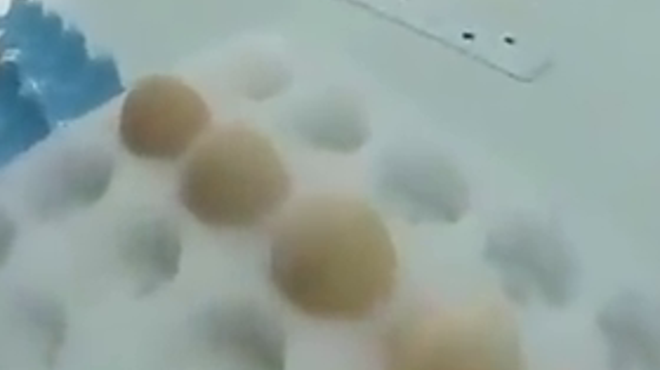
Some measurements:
**Question:** How much jaw opening does the tan egg at x=331, y=243 require? Roughly is fine.
**Answer:** The tan egg at x=331, y=243: about 4 centimetres.

**Question:** Do you think the brown egg at x=163, y=109 or the blue egg tray is closer to the camera?
**Answer:** Pretty sure it's the brown egg.

**Question:** distance from the blue egg tray at x=43, y=83 to the tan egg at x=331, y=243? Roughly is fine.
**Answer:** Best guess: 20 centimetres.

